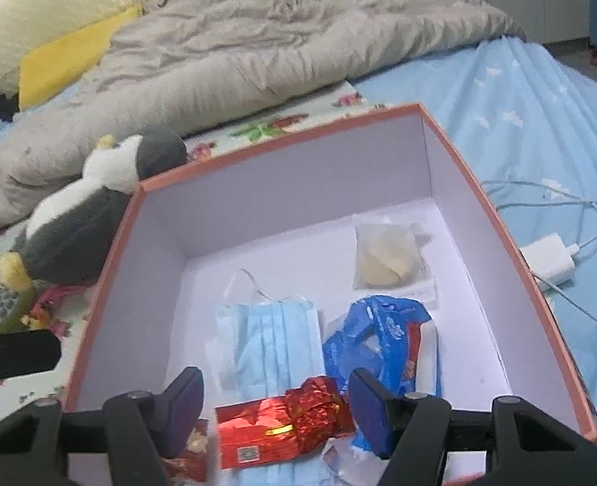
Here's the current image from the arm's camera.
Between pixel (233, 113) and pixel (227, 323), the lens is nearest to pixel (227, 323).
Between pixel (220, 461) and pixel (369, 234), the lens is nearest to pixel (220, 461).
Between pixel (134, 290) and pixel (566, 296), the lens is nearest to pixel (566, 296).
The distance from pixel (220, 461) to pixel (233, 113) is 0.576 metres.
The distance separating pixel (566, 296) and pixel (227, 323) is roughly 0.305 metres.
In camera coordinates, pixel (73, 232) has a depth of 0.466 metres.
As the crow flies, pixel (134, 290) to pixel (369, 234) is 0.233 metres.
